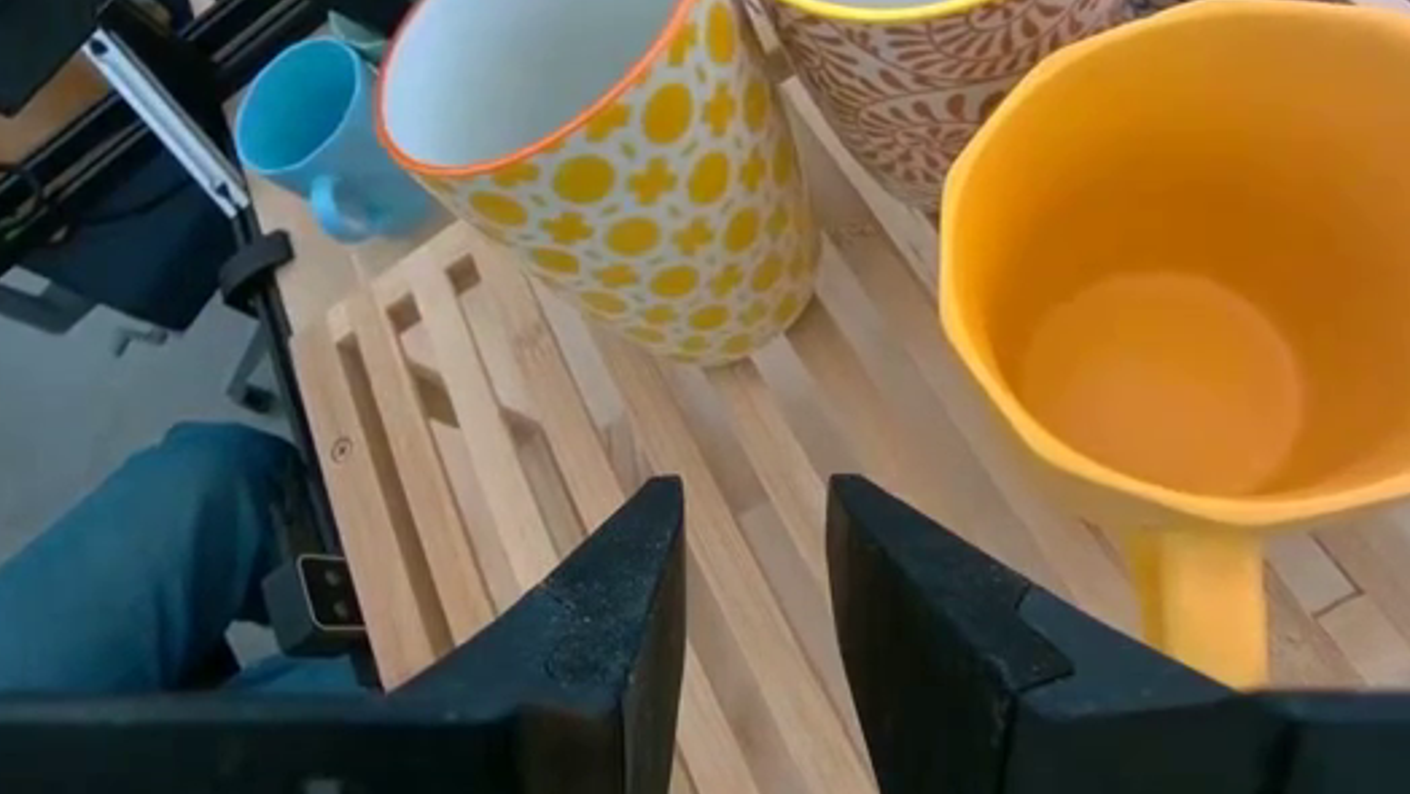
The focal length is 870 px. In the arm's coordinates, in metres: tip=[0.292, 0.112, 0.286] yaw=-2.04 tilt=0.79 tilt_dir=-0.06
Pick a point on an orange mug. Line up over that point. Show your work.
Orange mug: pixel (1247, 216)
Going straight down, the gripper lands at: (916, 596)
Error right in the image ≈ 0.081 m
Error up in the image ≈ 0.072 m
Image right, in the arm's axes = (cos(yaw), sin(yaw)) = (cos(-2.04), sin(-2.04)) = (-0.452, -0.892)
Image up, in the arm's axes = (-sin(yaw), cos(yaw)) = (0.892, -0.452)
Move = error right × image right + error up × image up = 0.081 × (-0.452, -0.892) + 0.072 × (0.892, -0.452) = (0.028, -0.105) m
Target = tip + move = (0.292, 0.112) + (0.028, -0.105) = (0.320, 0.007) m
Length of the move = √(0.028² + (-0.105)²) = 0.109 m
Lined up already (within 0.02 m)? 0.109 ≥ 0.02, so no
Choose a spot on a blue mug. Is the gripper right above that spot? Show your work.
Blue mug: pixel (332, 154)
Going straight down, the gripper lands at: (916, 596)
Error right in the image ≈ -0.293 m
Error up in the image ≈ 0.244 m
Image right, in the arm's axes = (cos(yaw), sin(yaw)) = (cos(-2.04), sin(-2.04)) = (-0.452, -0.892)
Image up, in the arm's axes = (-sin(yaw), cos(yaw)) = (0.892, -0.452)
Move = error right × image right + error up × image up = -0.293 × (-0.452, -0.892) + 0.244 × (0.892, -0.452) = (0.350, 0.151) m
Target = tip + move = (0.292, 0.112) + (0.350, 0.151) = (0.642, 0.263) m
Length of the move = √(0.350² + 0.151²) = 0.381 m
Lined up (within 0.02 m)? 0.381 ≥ 0.02, so no
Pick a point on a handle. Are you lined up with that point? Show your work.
Handle: pixel (1193, 566)
Going straight down, the gripper lands at: (916, 596)
Error right in the image ≈ 0.054 m
Error up in the image ≈ -0.003 m
Image right, in the arm's axes = (cos(yaw), sin(yaw)) = (cos(-2.04), sin(-2.04)) = (-0.452, -0.892)
Image up, in the arm's axes = (-sin(yaw), cos(yaw)) = (0.892, -0.452)
Move = error right × image right + error up × image up = 0.054 × (-0.452, -0.892) + (-0.003) × (0.892, -0.452) = (-0.027, -0.047) m
Target = tip + move = (0.292, 0.112) + (-0.027, -0.047) = (0.265, 0.065) m
Length of the move = √((-0.027)² + (-0.047)²) = 0.054 m
Lined up (within 0.02 m)? 0.054 ≥ 0.02, so no
